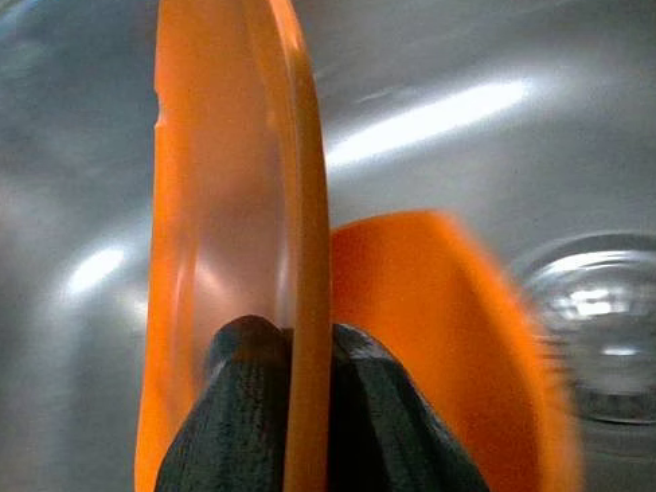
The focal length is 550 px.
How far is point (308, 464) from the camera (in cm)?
6.2
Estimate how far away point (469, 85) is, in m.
0.296
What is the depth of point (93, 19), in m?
0.261
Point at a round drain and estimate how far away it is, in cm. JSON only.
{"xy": [615, 335], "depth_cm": 24.8}
